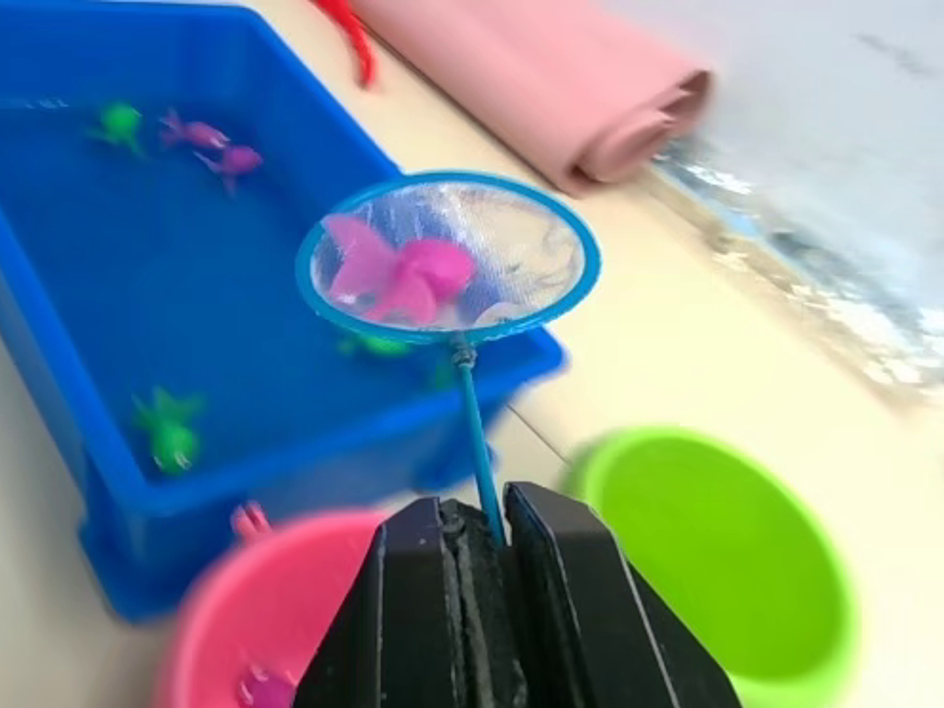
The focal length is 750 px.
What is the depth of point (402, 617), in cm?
6.5
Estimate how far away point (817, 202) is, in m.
0.623
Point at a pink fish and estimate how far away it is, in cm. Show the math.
Pixel: (200, 134)
Edges: (162, 125), (221, 150)
Size in the image = √((221 - 162)² + (150 - 125)²) = 64 px
Physical size ≈ 3.4 cm
Depth = focal length × physical size / size in the image = 750 × 3.4 / 64 = 39.8 cm
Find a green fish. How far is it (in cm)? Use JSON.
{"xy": [172, 438], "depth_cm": 29.6}
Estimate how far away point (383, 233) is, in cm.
19.2
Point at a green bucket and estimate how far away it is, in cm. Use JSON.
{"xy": [716, 533], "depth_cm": 32.9}
